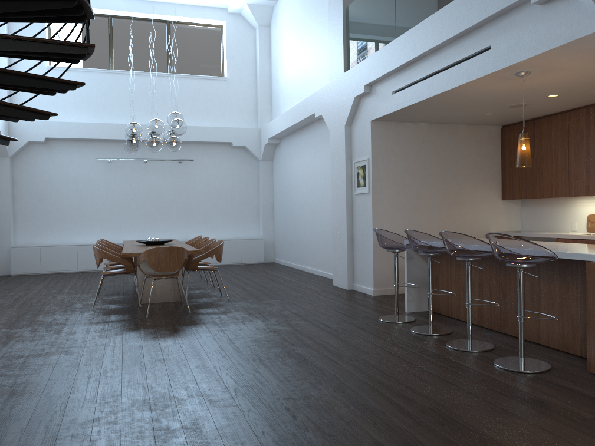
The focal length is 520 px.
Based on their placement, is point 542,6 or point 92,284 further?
point 92,284

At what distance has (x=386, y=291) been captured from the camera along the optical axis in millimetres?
7542

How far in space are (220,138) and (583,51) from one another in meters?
9.36

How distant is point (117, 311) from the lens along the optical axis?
6628 millimetres

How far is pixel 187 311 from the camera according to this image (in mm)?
6531

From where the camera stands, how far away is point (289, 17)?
11.5m

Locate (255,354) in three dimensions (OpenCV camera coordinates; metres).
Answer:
(-0.36, 1.12, 4.42)

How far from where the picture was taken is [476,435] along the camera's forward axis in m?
2.76

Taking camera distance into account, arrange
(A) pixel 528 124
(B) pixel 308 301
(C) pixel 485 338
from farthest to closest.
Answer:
(A) pixel 528 124, (B) pixel 308 301, (C) pixel 485 338

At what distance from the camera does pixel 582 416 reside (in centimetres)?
298

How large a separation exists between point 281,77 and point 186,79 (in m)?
2.38

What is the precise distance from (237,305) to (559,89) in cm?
461

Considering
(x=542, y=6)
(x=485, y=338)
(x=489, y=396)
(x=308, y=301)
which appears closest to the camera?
(x=489, y=396)

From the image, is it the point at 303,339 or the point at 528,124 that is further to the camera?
the point at 528,124

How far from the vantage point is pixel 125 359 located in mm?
4356

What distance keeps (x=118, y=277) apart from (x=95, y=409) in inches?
300

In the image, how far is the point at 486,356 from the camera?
4254 mm

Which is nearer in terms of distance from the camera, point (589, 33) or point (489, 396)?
point (489, 396)

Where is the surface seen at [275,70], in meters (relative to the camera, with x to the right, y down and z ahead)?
(-0.53, -3.69, 12.68)

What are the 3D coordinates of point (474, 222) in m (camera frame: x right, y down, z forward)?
(2.71, -0.01, 8.02)

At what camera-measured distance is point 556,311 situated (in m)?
4.38

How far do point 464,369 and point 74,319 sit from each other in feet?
14.7

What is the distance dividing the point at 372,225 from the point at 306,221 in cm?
340
